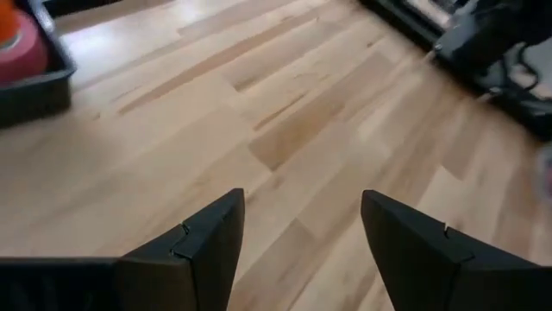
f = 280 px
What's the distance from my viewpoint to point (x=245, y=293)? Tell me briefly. 0.215m, roughly.
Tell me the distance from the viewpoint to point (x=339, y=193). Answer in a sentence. Its depth is about 0.281m.
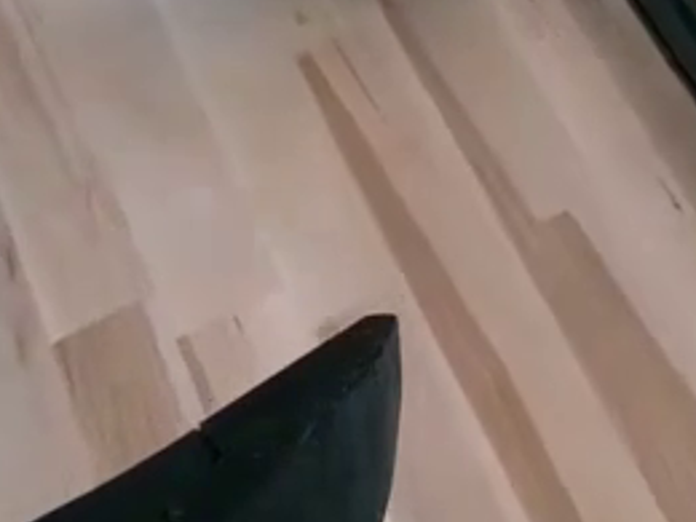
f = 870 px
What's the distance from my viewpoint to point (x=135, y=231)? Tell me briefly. 0.377m, roughly.
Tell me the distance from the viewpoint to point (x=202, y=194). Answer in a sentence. Its depth is about 0.375m.
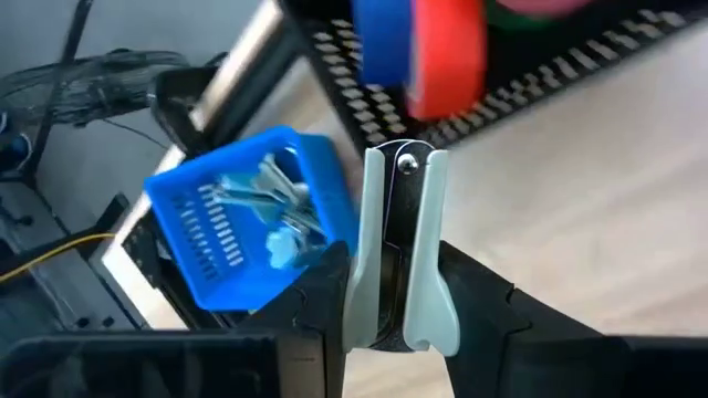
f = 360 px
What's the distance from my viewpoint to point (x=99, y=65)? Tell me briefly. 1.176m, roughly.
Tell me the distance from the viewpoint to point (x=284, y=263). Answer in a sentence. Its depth is about 0.253m.
